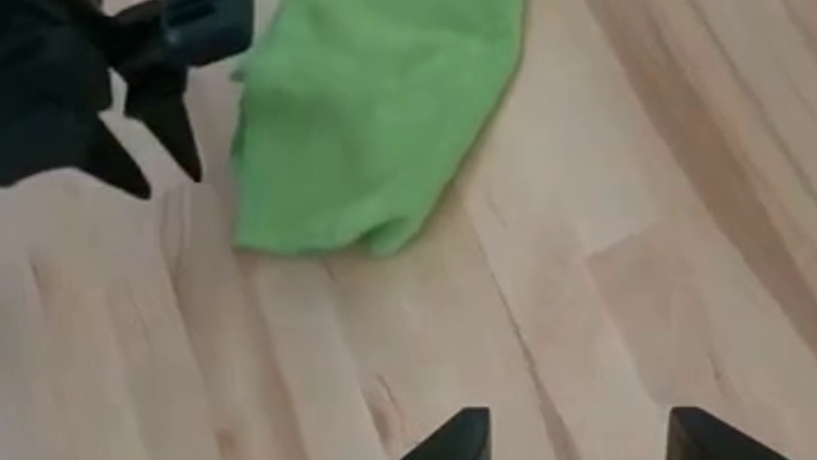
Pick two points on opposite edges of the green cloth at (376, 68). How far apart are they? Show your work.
Physical size: about 16.4 cm
Endpoints: (243, 64), (511, 74)
Apparent size = sqrt((511 - 243)^2 + (74 - 64)^2) = 268 px
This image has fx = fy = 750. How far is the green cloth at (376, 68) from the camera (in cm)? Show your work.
Distance from the camera = focal length * physical size / apparent size = 750 * 16.4 / 268 = 45.9 cm
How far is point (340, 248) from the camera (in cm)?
43.0
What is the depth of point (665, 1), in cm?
41.5
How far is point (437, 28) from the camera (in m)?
0.448
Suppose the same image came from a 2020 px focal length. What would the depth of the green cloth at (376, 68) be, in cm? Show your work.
Distance from the camera = focal length * physical size / apparent size = 2020 * 16.4 / 268 = 123.6 cm
